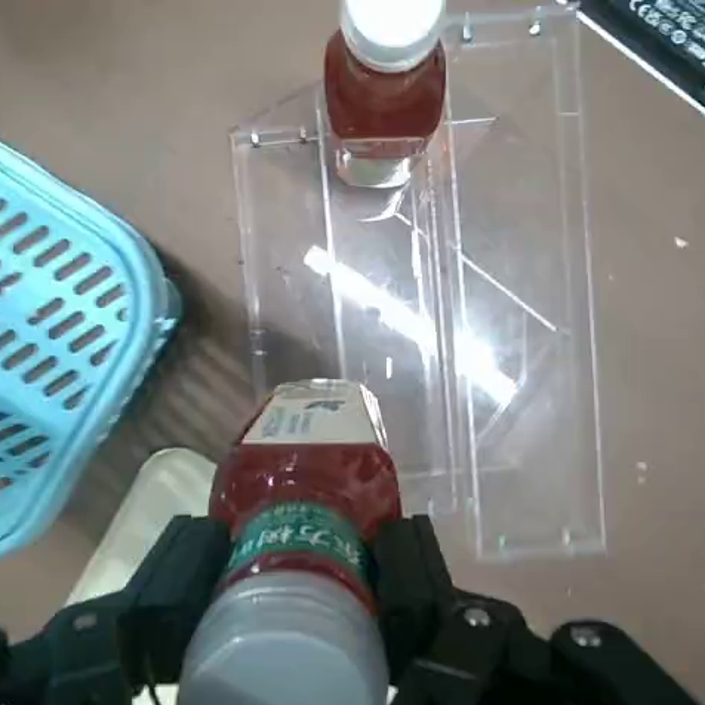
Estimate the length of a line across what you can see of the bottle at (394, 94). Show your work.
Actual size ≈ 6.0 cm
Edges: (325, 94), (445, 94)
Size in pixels = 445 - 325 = 120 px
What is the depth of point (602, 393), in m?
0.503
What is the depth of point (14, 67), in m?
0.492
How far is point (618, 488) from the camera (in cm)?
50.9
